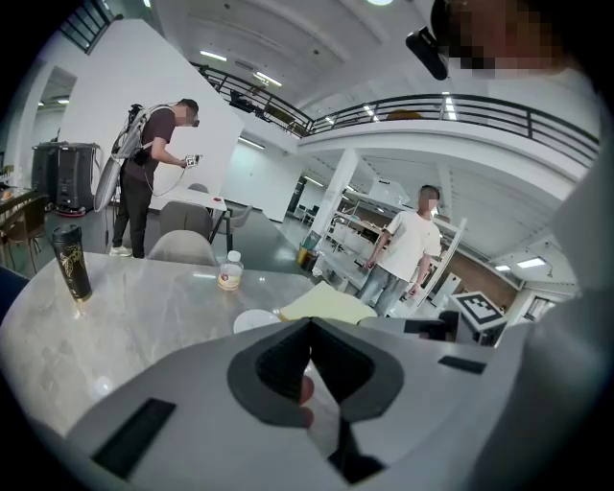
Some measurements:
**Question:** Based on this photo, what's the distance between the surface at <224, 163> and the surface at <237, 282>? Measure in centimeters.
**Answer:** I get 255.2 cm.

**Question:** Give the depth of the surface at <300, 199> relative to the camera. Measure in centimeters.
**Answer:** Estimated at 588.7 cm.

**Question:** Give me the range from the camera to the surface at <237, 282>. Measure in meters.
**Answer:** 0.451 m, roughly.

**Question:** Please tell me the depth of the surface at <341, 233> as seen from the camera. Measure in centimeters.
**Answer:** Looks like 231.2 cm.

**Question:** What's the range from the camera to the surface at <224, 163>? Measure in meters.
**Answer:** It's 2.086 m away.

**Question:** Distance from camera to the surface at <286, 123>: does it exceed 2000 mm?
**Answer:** yes

